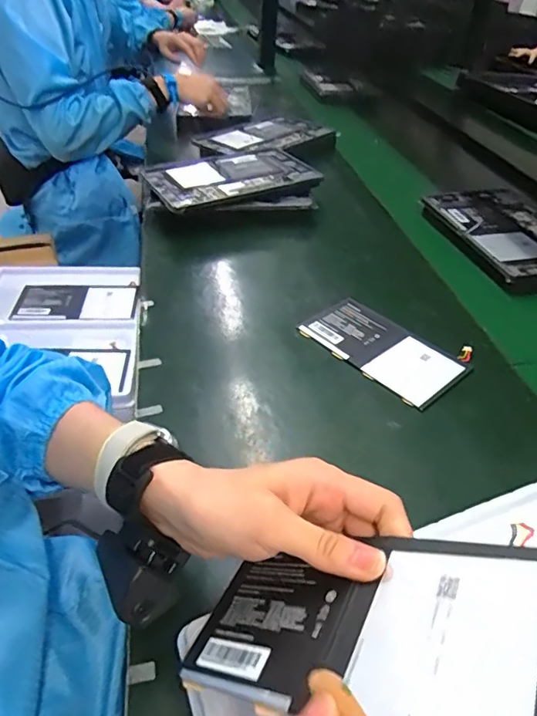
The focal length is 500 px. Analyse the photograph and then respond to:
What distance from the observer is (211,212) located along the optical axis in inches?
29.30

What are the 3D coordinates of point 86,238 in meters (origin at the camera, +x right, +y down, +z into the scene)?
(-0.449, -0.293, 1.234)

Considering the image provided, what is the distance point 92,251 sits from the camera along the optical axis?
1.246 metres

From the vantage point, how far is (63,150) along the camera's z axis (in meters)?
1.008

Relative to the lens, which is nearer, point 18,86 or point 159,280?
point 159,280

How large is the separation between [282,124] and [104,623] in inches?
39.07

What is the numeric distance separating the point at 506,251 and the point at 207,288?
1.361 feet

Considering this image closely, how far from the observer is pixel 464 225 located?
2.489 feet

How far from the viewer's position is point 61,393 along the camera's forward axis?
37.3 centimetres

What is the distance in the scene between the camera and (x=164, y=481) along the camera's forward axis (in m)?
0.283

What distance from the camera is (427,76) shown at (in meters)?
1.744

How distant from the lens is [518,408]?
0.487 m

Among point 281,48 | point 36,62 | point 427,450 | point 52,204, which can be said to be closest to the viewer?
point 427,450

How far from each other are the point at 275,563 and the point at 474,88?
5.470ft

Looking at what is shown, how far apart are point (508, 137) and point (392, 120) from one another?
0.361m

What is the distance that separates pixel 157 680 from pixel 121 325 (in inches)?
20.06

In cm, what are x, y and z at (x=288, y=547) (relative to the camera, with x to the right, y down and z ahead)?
(1.0, 9.4, 25.0)

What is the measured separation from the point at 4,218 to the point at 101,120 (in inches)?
23.68

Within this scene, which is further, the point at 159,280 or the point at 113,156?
the point at 113,156

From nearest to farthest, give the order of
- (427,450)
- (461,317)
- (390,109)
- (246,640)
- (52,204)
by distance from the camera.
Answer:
1. (246,640)
2. (427,450)
3. (461,317)
4. (52,204)
5. (390,109)

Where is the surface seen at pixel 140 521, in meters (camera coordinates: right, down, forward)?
(-0.076, 0.097, 0.296)

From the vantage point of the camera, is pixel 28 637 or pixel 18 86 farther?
pixel 18 86

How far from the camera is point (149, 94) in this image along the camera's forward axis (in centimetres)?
100.5
